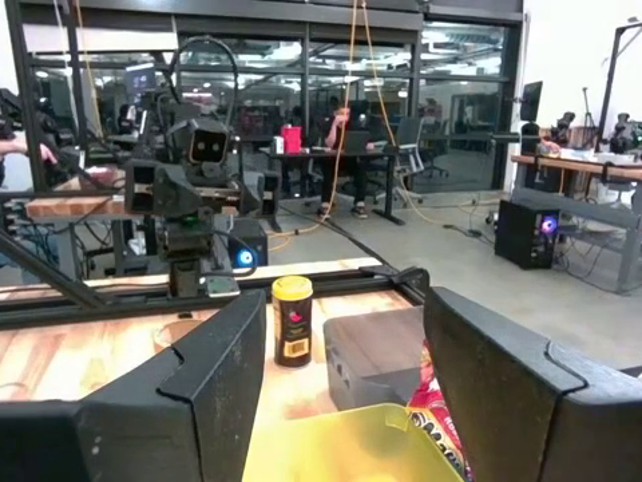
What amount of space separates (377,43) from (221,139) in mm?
4766

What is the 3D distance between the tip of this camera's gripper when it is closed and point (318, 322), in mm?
578

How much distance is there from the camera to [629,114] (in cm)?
365.5

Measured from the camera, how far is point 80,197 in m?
1.756

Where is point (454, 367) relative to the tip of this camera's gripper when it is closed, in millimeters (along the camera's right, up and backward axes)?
(19, -8, 19)

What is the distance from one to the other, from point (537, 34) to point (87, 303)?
5319mm

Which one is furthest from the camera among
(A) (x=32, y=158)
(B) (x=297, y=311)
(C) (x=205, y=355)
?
(A) (x=32, y=158)

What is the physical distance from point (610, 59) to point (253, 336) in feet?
15.013

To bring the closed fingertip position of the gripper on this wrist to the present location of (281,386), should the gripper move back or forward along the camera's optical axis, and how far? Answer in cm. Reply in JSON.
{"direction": "forward", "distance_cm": 40.7}

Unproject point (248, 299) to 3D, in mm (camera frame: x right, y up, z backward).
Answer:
(-17, -13, -98)

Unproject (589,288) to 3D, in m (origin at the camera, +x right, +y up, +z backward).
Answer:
(1.945, -0.345, -3.173)

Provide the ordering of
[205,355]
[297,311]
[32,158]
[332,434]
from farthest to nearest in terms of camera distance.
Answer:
1. [32,158]
2. [297,311]
3. [332,434]
4. [205,355]

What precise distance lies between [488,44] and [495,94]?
0.575m

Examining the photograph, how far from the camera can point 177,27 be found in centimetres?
440.4

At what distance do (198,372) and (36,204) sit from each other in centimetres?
194.4

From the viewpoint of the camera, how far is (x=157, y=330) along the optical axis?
0.650 m

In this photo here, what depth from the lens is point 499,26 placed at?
509.0cm

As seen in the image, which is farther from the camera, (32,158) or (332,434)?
(32,158)

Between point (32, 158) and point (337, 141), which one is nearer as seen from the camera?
point (32, 158)

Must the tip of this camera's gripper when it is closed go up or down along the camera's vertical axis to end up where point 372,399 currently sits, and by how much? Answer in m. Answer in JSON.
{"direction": "down", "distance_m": 0.127}

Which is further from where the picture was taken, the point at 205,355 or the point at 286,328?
the point at 286,328

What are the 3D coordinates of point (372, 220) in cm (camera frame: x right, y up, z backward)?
(60.2, 24.5, -515.3)

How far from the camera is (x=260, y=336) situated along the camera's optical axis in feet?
0.316

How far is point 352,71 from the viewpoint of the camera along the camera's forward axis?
480.7 centimetres

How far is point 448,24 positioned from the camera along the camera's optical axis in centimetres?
500.9

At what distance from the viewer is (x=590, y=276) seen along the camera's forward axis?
3368 millimetres

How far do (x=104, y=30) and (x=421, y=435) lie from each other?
16.749ft
